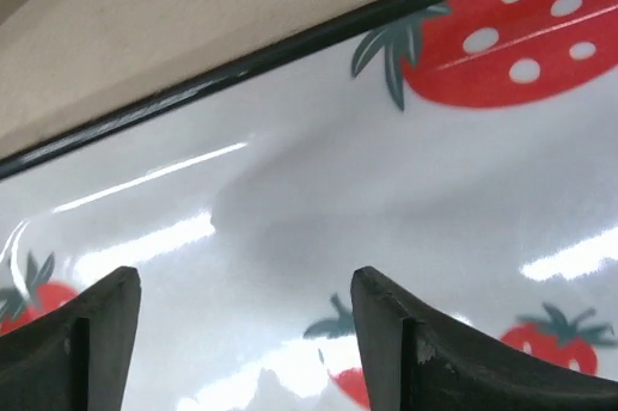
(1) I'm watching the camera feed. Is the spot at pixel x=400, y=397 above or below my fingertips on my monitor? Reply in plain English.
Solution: In the image, the spot at pixel x=400, y=397 is below the fingertips.
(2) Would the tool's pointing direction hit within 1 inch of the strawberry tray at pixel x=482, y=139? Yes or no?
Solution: No.
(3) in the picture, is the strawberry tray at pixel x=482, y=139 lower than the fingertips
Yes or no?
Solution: No.
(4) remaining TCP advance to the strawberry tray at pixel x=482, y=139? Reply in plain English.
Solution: Moving straight along its axis, the tool tip reaches the level of the strawberry tray at pixel x=482, y=139 after 0.034 metres.
